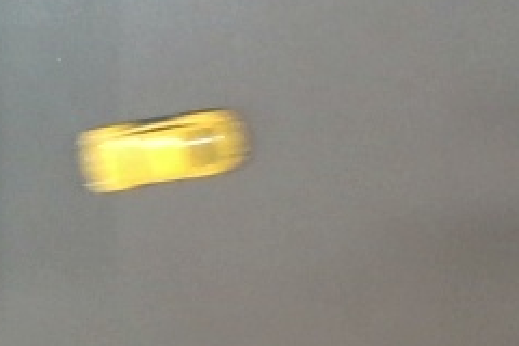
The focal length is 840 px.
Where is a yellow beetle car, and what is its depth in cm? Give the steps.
Pixel: (195, 145)
Endpoints: (78, 164), (245, 136)
Size in pixels = sqrt((245 - 78)^2 + (164 - 136)^2) = 169 px
Actual size: about 12.6 cm
Depth = focal length * actual size / size in pixels = 840 * 12.6 / 169 = 62.6 cm
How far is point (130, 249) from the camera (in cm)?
63.4
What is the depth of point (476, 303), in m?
0.633
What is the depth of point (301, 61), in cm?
59.9
